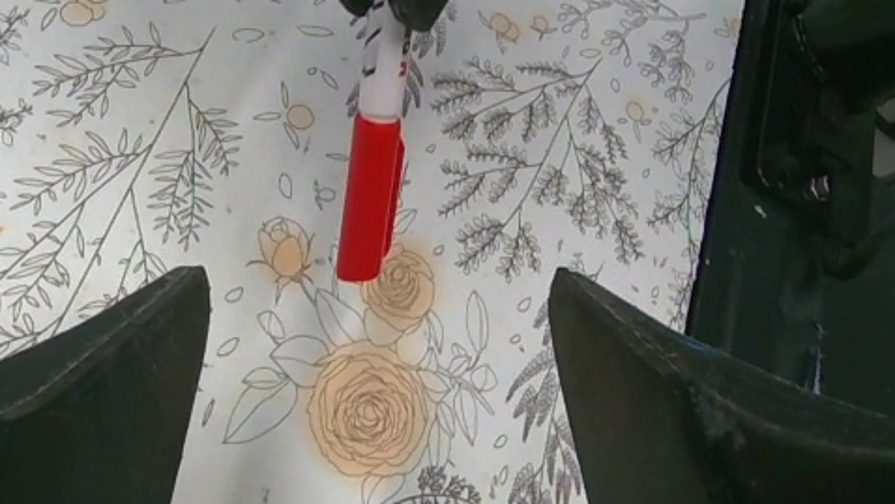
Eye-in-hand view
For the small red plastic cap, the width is 1.2 centimetres.
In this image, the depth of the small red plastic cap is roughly 16.7 centimetres.
